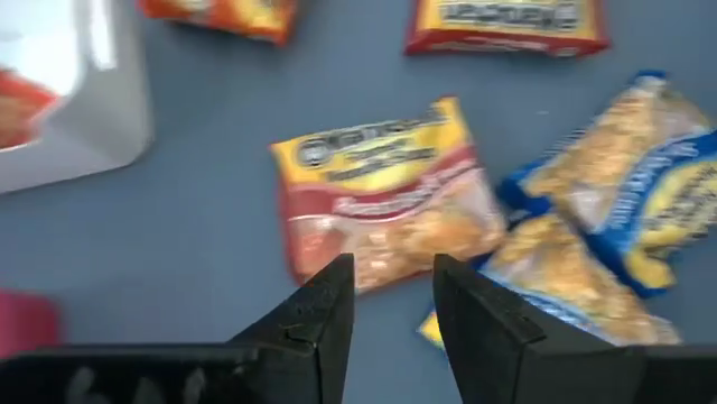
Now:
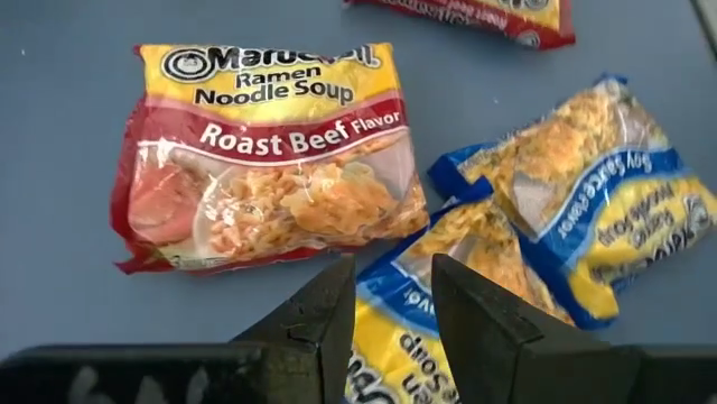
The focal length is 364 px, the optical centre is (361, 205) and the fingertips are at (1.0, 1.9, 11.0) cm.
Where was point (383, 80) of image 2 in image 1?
[456, 132]
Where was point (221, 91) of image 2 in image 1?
[339, 169]
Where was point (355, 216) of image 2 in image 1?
[453, 244]
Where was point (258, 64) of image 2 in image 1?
[359, 142]
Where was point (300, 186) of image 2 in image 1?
[412, 231]
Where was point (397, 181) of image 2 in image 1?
[479, 213]
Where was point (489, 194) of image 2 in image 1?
[549, 208]
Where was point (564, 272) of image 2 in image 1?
[622, 256]
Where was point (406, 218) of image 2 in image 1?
[489, 239]
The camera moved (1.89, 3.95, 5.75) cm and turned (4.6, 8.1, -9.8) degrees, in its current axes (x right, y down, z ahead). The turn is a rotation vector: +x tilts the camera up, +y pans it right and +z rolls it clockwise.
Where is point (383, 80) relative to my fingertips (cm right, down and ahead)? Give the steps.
Same point in image 1: (456, 132)
Lens distortion: small
With the camera's turn undone = (456, 132) rotated by (-4.6, -8.1, 9.8) degrees = (410, 176)
Shift in y = 176 − 80 = 96 px
Pixels from centre = 176 − 205 = -29 px
Depth = (focal length × move down − pixels from centre × move ahead) ÷ shift = (364 × 3.95 − (-29) × 5.75) ÷ 96 = (1437.8 − (-166.75)) ÷ 96 = 1604.55 ÷ 96 = 16.7 cm
Right of the camera = (x − centre x) × depth ÷ focal length = (383 − 361) × 16.7 ÷ 364 = 1.0 cm
Down from the camera = (y − centre y) × depth ÷ focal length = (80 − 205) × 16.7 ÷ 364 = -5.7 cm
From the fingertips = (right, down, depth) − fingertips = (1.0, -5.7, 16.7) − (1.0, 1.9, 11.0) = (0.0, -7.6, 5.7) cm
Between the fingers? no
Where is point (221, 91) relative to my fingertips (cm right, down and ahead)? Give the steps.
Same point in image 1: (339, 169)
Lens distortion: small
With the camera's turn undone = (339, 169) rotated by (-4.6, -8.1, 9.8) degrees = (291, 190)
Shift in y = 190 − 91 = 99 px
Pixels from centre = 190 − 205 = -15 px
Depth = (focal length × move down − pixels from centre × move ahead) ÷ shift = (364 × 3.95 − (-15) × 5.75) ÷ 99 = (1437.8 − (-86.25)) ÷ 99 = 1524.05 ÷ 99 = 15.4 cm
Right of the camera = (x − centre x) × depth ÷ focal length = (221 − 361) × 15.4 ÷ 364 = -5.9 cm
Down from the camera = (y − centre y) × depth ÷ focal length = (91 − 205) × 15.4 ÷ 364 = -4.8 cm
From the fingertips = (right, down, depth) − fingertips = (-5.9, -4.8, 15.4) − (1.0, 1.9, 11.0) = (-6.9, -6.7, 4.4) cm
Between the fingers? no
